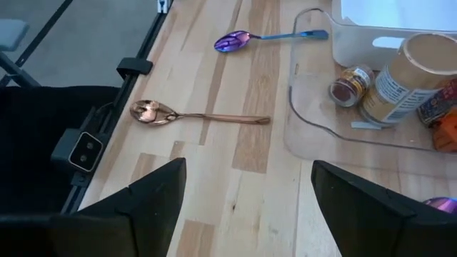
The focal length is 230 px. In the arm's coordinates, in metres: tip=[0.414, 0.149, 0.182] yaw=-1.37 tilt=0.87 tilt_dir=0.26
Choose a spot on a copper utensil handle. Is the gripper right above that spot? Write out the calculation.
Copper utensil handle: pixel (246, 120)
Where the gripper would land: (249, 224)
Error right in the image ≈ 0.001 m
Error up in the image ≈ 0.143 m
Image right, in the arm's axes = (cos(yaw), sin(yaw)) = (cos(-1.37), sin(-1.37)) = (0.199, -0.980)
Image up, in the arm's axes = (-sin(yaw), cos(yaw)) = (0.980, 0.199)
Move = error right · image right + error up · image up = 0.001 · (0.199, -0.980) + 0.143 · (0.980, 0.199) = (0.140, 0.027) m
New position = tip + move = (0.414, 0.149) + (0.140, 0.027) = (0.554, 0.176) m
Distance to move = √(0.140² + 0.027²) = 0.143 m
Lined up (within 0.02 m)? 0.143 ≥ 0.02, so no
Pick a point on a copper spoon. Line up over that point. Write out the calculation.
Copper spoon: pixel (150, 111)
Where the gripper would land: (249, 224)
Error right in the image ≈ -0.134 m
Error up in the image ≈ 0.144 m
Image right, in the arm's axes = (cos(yaw), sin(yaw)) = (cos(-1.37), sin(-1.37)) = (0.199, -0.980)
Image up, in the arm's axes = (-sin(yaw), cos(yaw)) = (0.980, 0.199)
Move = error right · image right + error up · image up = -0.134 · (0.199, -0.980) + 0.144 · (0.980, 0.199) = (0.114, 0.160) m
New position = tip + move = (0.414, 0.149) + (0.114, 0.160) = (0.528, 0.309) m
Distance to move = √(0.114² + 0.160²) = 0.196 m
Lined up before the move (within 0.02 m)? 0.196 ≥ 0.02, so no
